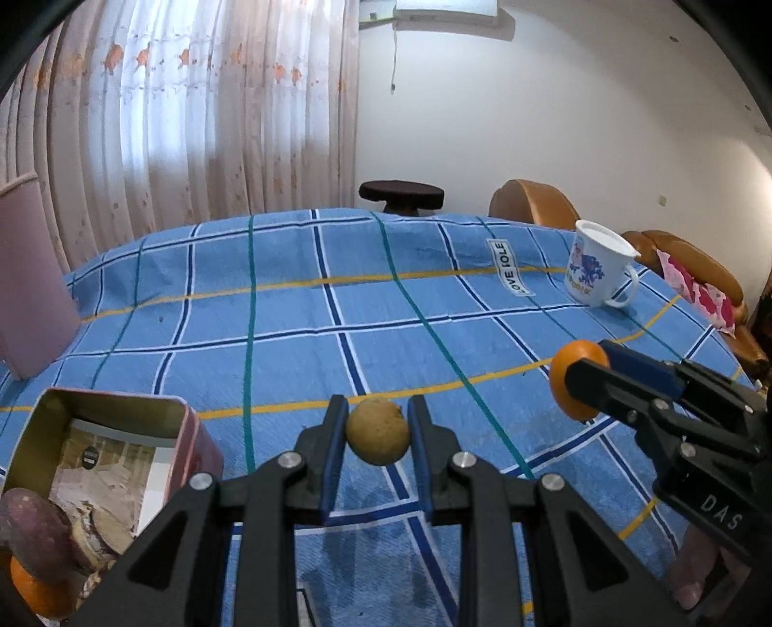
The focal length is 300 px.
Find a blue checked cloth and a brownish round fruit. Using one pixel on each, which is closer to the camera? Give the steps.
Blue checked cloth: at (309, 307), depth ≈ 27.5 cm
Brownish round fruit: at (376, 427), depth ≈ 10.2 cm
Compare the depths: 10.2 < 27.5
Closer to the camera: brownish round fruit
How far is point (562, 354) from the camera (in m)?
0.124
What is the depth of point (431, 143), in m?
2.020
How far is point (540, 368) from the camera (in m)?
0.222
